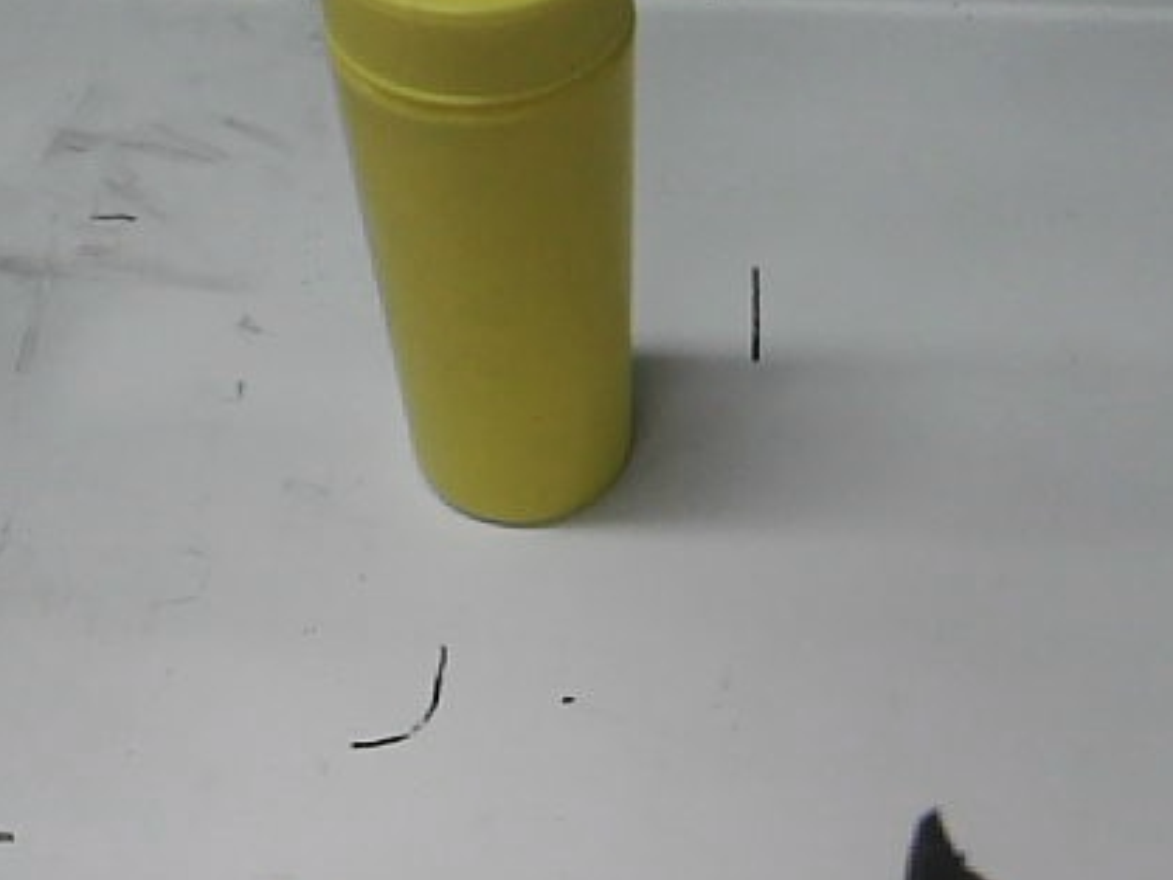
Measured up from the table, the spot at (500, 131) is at 5.4 in.
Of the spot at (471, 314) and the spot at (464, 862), the spot at (471, 314) is higher.
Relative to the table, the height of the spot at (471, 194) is 4.9 in.
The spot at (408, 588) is 0.0 in above the table.
